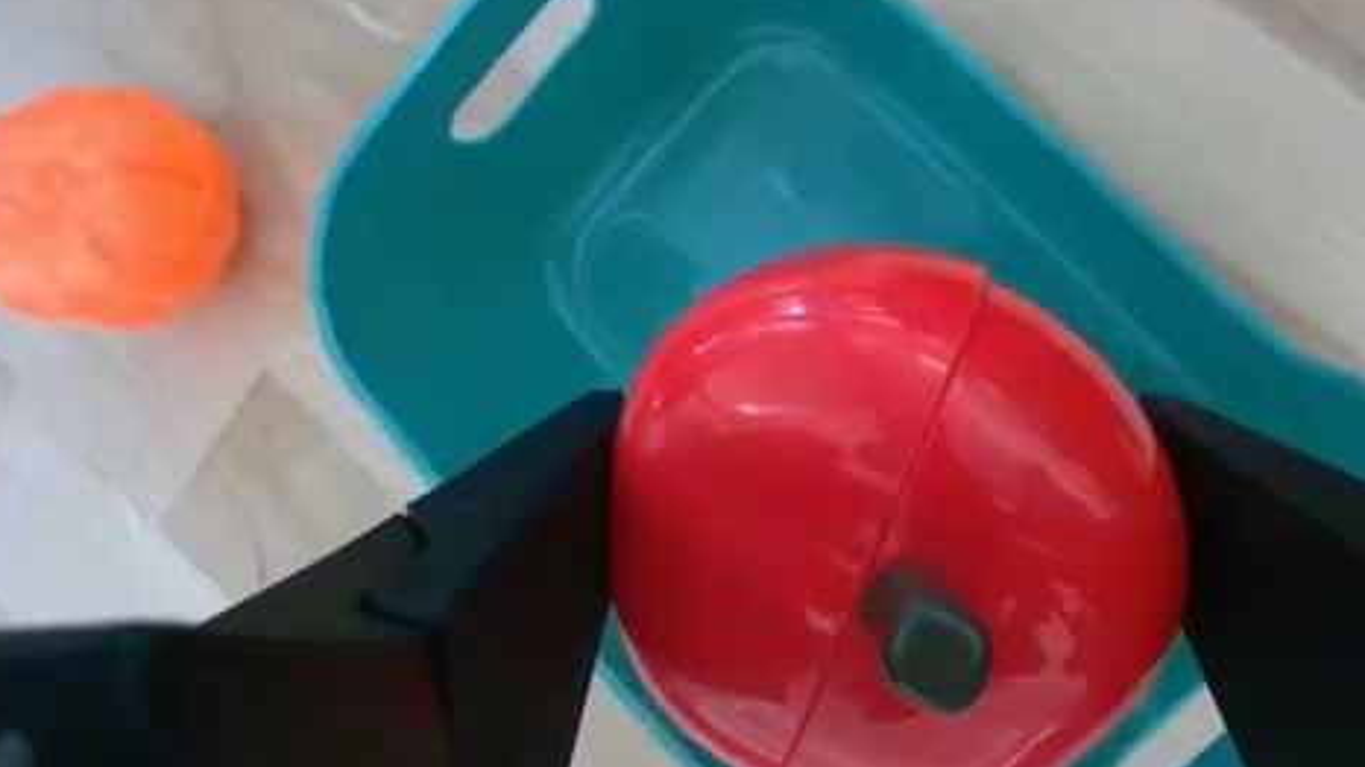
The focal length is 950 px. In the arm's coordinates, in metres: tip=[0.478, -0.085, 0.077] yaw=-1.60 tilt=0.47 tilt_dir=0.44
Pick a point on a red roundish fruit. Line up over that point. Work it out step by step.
Red roundish fruit: pixel (894, 513)
Where the gripper would land: (901, 448)
Offset right in the picture ≈ 0.004 m
Offset up in the picture ≈ -0.002 m
Picture right, in the arm's axes = (cos(yaw), sin(yaw)) = (cos(-1.60), sin(-1.60)) = (-0.029, -1.000)
Picture up, in the arm's axes = (-sin(yaw), cos(yaw)) = (1.000, -0.029)
Move = offset right · picture right + offset up · picture up = 0.004 · (-0.029, -1.000) + (-0.002) · (1.000, -0.029) = (-0.002, -0.004) m
New position = tip + move = (0.478, -0.085) + (-0.002, -0.004) = (0.476, -0.089) m
Distance to move = √((-0.002)² + (-0.004)²) = 0.004 m
Lined up before the move (within 0.02 m)? 0.004 < 0.02, so yes
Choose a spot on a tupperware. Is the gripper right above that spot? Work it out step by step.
Tupperware: pixel (660, 127)
Where the gripper would land: (901, 448)
Offset right in the picture ≈ -0.056 m
Offset up in the picture ≈ 0.054 m
Picture right, in the arm's axes = (cos(yaw), sin(yaw)) = (cos(-1.60), sin(-1.60)) = (-0.029, -1.000)
Picture up, in the arm's axes = (-sin(yaw), cos(yaw)) = (1.000, -0.029)
Move = offset right · picture right + offset up · picture up = -0.056 · (-0.029, -1.000) + 0.054 · (1.000, -0.029) = (0.056, 0.054) m
New position = tip + move = (0.478, -0.085) + (0.056, 0.054) = (0.534, -0.031) m
Distance to move = √(0.056² + 0.054²) = 0.078 m
Lined up (within 0.02 m)? 0.078 ≥ 0.02, so no
